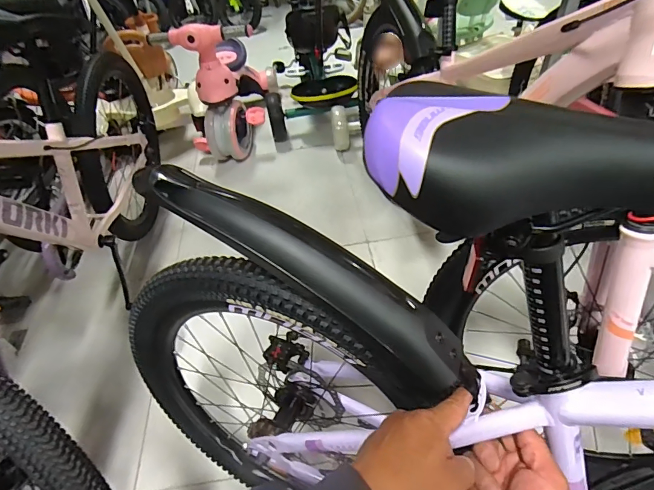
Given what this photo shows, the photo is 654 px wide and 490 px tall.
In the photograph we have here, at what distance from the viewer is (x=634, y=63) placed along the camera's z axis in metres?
0.45

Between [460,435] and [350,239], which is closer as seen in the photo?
[460,435]

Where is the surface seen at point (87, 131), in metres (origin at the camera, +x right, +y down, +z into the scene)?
(-0.572, -0.271, 0.969)

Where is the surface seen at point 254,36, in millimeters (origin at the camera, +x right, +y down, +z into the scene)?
(-400, -1156, 2241)

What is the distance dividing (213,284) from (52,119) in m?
0.67

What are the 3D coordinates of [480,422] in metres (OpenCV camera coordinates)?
(0.151, 0.175, 0.397)

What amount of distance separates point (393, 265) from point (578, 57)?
714 millimetres

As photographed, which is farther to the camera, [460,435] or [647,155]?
[460,435]

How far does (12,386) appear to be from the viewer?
470mm

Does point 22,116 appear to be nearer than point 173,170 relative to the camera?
No

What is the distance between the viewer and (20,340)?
1.16 m

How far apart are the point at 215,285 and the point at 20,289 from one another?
1.19 metres

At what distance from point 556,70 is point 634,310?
33.2cm

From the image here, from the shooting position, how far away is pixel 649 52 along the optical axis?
0.44 metres

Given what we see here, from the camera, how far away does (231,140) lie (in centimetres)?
142.7

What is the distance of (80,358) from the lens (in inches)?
43.12

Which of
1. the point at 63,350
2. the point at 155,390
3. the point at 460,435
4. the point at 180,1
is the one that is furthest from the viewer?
the point at 180,1

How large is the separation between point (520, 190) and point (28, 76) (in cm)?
134.0

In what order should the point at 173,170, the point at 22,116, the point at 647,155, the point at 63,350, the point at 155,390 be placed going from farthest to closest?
the point at 22,116
the point at 63,350
the point at 155,390
the point at 173,170
the point at 647,155

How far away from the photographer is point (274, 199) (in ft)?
4.67

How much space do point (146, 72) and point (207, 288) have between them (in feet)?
4.30

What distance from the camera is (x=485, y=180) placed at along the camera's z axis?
0.23 meters

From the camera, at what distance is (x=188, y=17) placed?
7.213 feet
